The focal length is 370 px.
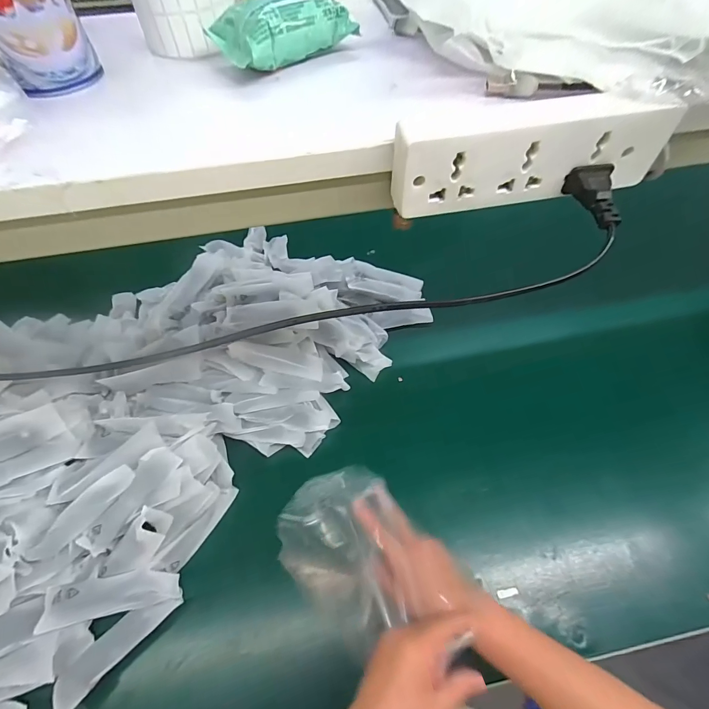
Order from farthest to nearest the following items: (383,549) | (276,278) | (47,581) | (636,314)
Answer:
1. (636,314)
2. (276,278)
3. (47,581)
4. (383,549)

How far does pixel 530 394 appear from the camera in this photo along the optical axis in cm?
154.4

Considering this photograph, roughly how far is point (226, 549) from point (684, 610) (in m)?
0.692

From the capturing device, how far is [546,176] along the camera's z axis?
23.0cm

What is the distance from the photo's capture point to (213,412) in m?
0.562

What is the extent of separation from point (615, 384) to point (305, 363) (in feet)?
3.797

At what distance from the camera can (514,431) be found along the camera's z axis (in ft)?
5.239

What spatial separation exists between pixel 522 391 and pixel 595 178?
148.4 cm

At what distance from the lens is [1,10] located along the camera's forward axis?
226 millimetres

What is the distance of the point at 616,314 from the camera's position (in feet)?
3.839

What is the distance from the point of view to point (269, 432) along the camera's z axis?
0.604 meters

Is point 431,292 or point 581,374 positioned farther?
point 581,374

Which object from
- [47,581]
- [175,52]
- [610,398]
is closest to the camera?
[175,52]

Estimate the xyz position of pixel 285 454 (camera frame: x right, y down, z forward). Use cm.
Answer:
(-13.6, 19.6, 71.7)

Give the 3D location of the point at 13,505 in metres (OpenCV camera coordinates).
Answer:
(-0.443, 0.196, 0.475)

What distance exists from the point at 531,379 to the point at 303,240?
45.28 inches

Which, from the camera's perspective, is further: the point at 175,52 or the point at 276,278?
the point at 276,278

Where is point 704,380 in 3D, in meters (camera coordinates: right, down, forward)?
(0.969, 0.071, 1.012)

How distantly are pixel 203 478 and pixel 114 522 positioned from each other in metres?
0.118

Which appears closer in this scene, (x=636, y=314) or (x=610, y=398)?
(x=636, y=314)

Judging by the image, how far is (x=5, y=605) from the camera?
1.380 ft

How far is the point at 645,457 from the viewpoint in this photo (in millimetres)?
1201

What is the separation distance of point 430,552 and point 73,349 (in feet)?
2.377
